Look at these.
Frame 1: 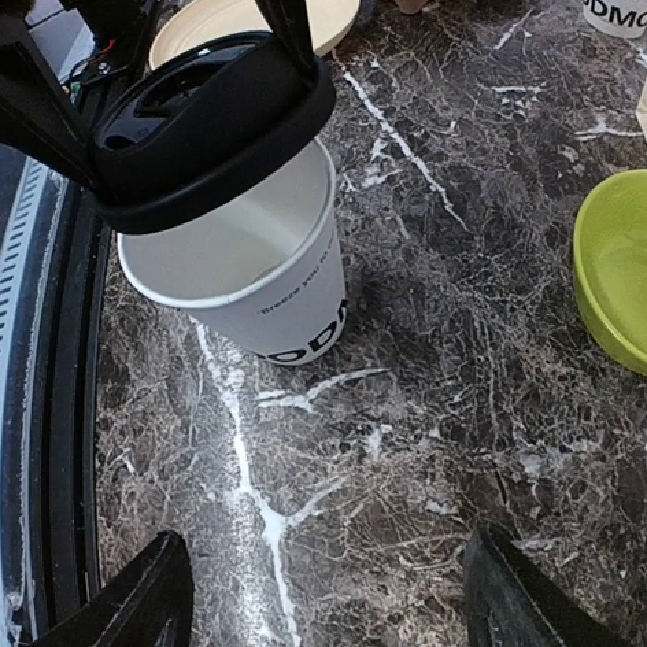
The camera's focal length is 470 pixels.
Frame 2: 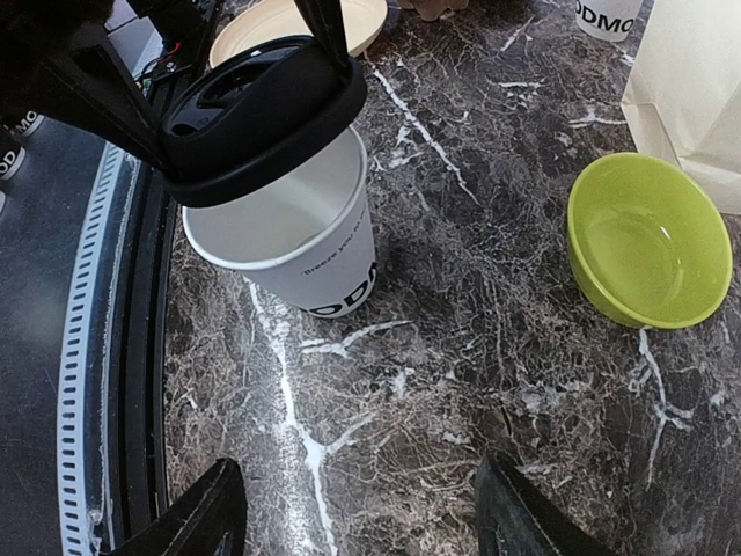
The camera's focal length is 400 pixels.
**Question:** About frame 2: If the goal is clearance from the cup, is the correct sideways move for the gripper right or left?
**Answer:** Left.

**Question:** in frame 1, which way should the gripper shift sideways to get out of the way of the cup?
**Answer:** Left.

